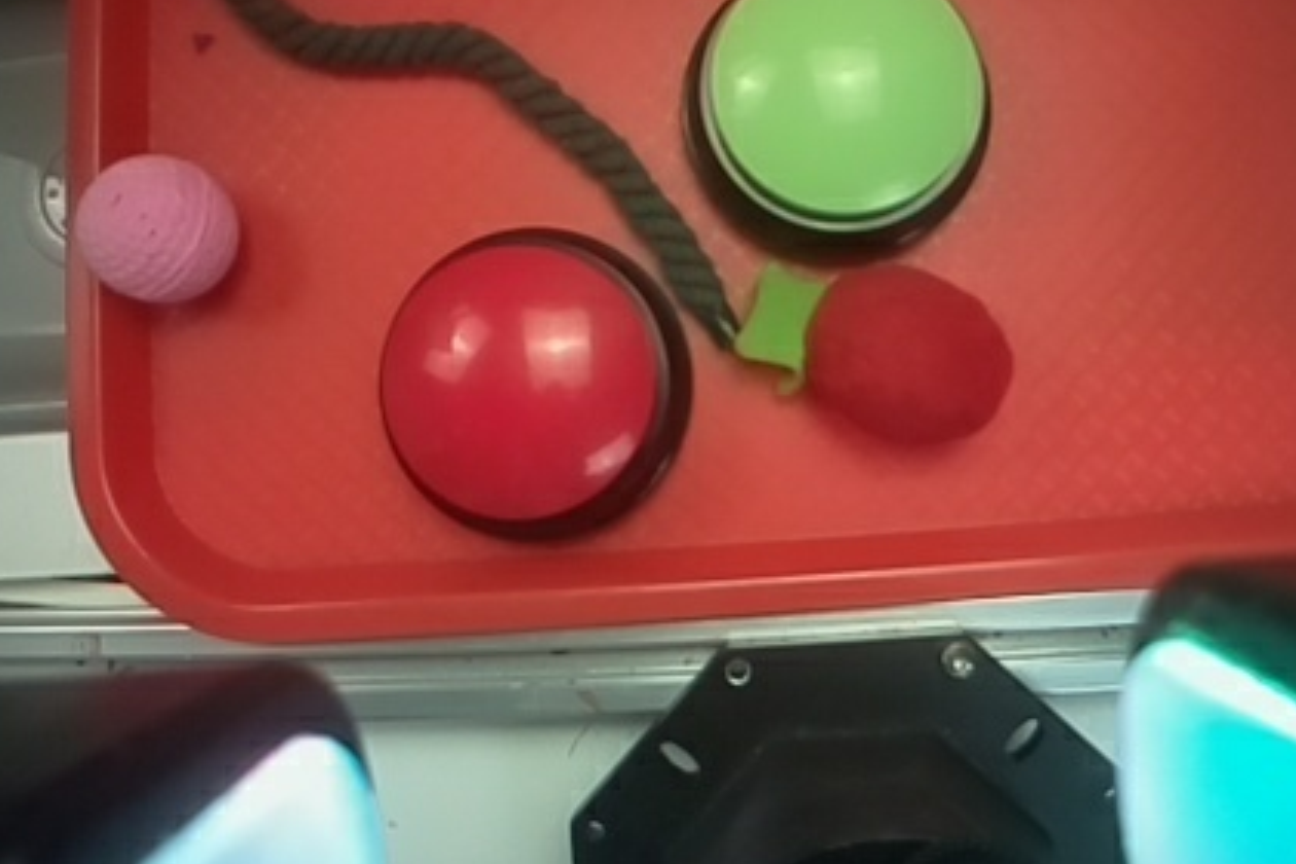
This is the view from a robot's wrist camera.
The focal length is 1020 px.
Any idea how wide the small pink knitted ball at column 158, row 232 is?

about 0.042 m

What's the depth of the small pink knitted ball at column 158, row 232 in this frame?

about 0.256 m

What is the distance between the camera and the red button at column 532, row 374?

about 0.253 m

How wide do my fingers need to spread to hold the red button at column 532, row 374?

about 0.079 m

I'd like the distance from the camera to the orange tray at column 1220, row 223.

about 0.297 m

